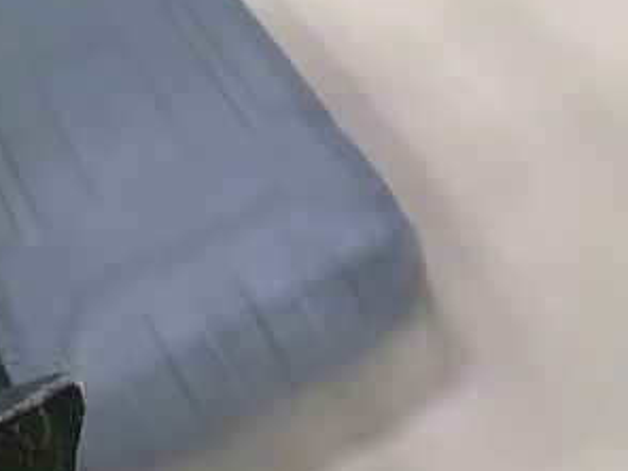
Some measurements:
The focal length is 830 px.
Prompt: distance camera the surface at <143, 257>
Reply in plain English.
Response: From the viewpoint of this photo, the surface at <143, 257> is 23.0 cm away.

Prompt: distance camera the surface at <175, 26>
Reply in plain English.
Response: From the viewpoint of this photo, the surface at <175, 26> is 28.0 cm away.

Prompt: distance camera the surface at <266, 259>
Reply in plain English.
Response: From the viewpoint of this photo, the surface at <266, 259> is 22.4 cm away.

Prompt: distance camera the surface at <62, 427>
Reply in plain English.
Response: From the viewpoint of this photo, the surface at <62, 427> is 9.2 cm away.

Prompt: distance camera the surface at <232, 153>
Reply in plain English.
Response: From the viewpoint of this photo, the surface at <232, 153> is 24.5 cm away.

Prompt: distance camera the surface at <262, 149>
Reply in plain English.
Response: From the viewpoint of this photo, the surface at <262, 149> is 24.4 cm away.

